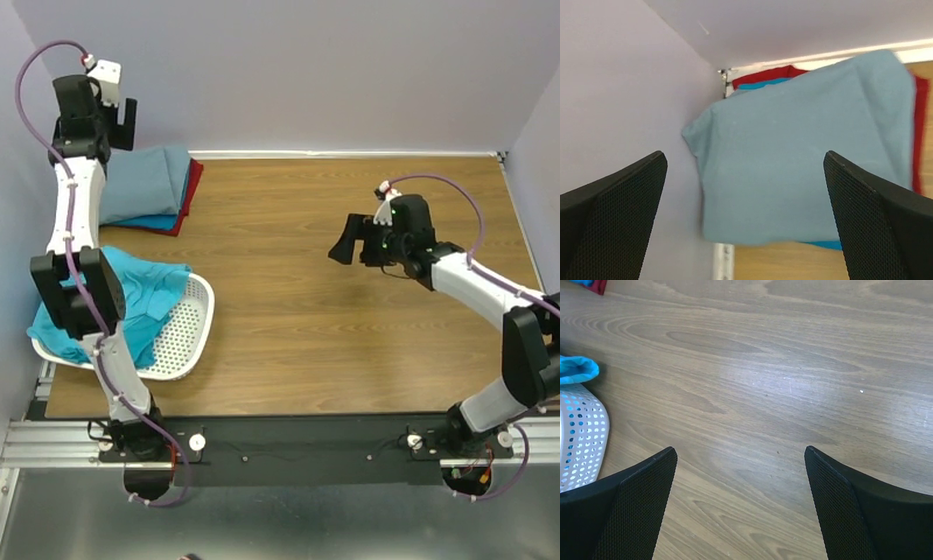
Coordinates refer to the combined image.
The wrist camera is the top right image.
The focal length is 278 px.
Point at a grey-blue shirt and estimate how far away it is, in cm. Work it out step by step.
Position in the image: (803, 161)
Endpoints: (704, 193), (913, 126)
Span in the image = sqrt((913 - 704)^2 + (193 - 126)^2) = 219 px
Actual span ≈ 28.4 cm
Depth = focal length * actual span / span in the image = 278 * 28.4 / 219 = 36.1 cm
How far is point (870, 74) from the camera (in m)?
0.342
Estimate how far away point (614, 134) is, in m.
0.272
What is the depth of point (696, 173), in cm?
41.3
